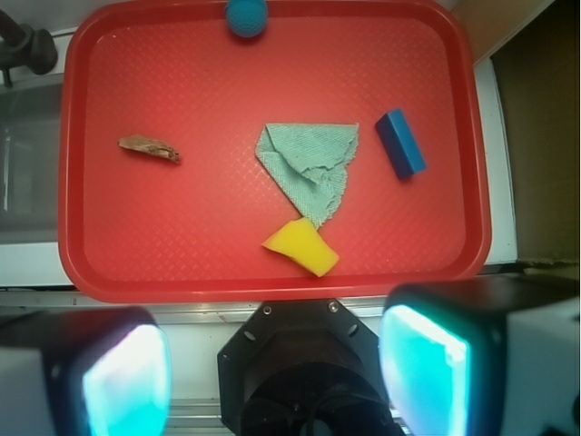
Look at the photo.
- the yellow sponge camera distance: 10.2 inches
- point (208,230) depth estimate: 11.2 inches
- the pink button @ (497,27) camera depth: not in view
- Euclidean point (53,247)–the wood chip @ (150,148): 5.7 inches
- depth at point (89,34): 11.2 inches
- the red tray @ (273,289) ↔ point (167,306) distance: 4.0 inches
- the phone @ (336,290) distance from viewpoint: phone not found
